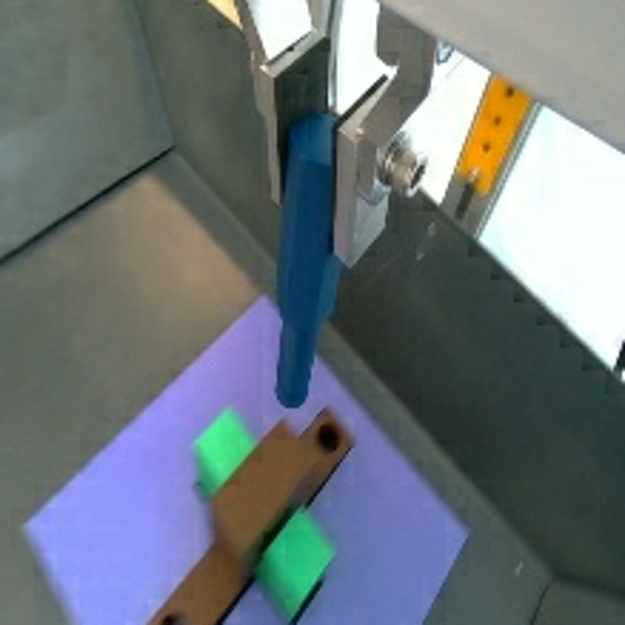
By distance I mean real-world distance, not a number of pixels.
How much distance lies between the spot at column 47, row 418 and the spot at column 406, row 395, point to point? Tell me briefly.
Answer: Approximately 0.332 meters.
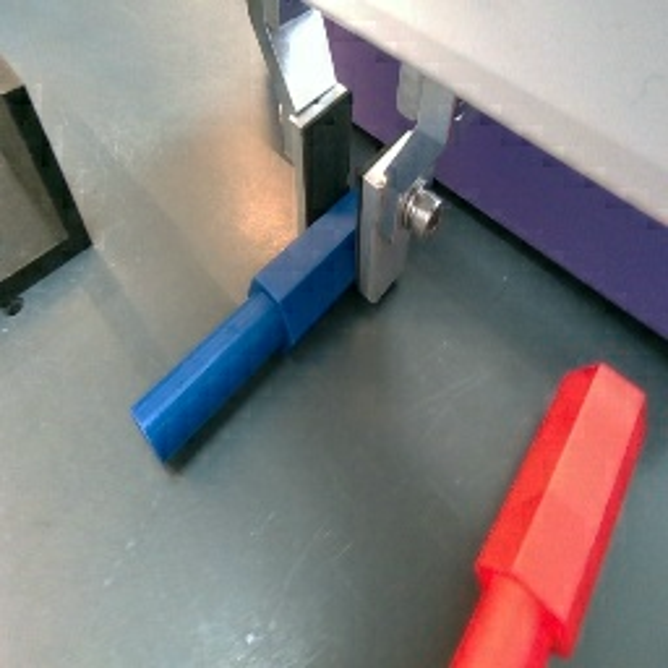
How much distance lies between the spot at column 517, row 110 and the spot at column 379, row 577, point to point? Tell me briefly.
Answer: Approximately 0.084 meters.
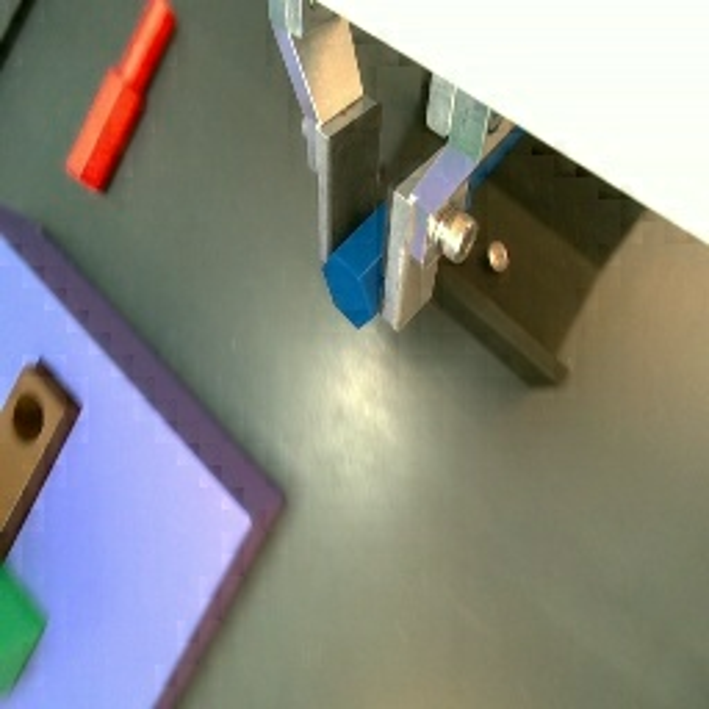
How much distance lies between the spot at column 37, row 560 and the spot at column 228, row 355, point to point? Tell me briefly.
Answer: Approximately 0.125 meters.
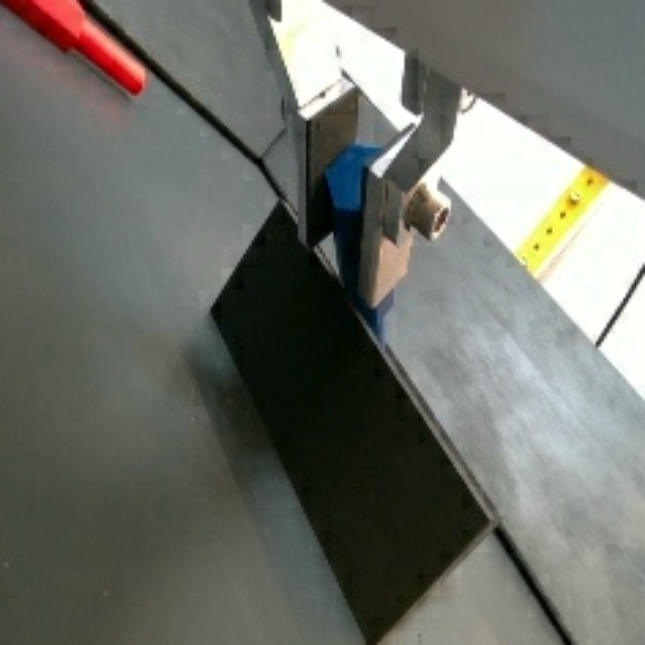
How much distance lies between the spot at column 394, row 572 and the spot at column 129, row 50, point to point? Tell me briefly.
Answer: Approximately 0.385 meters.
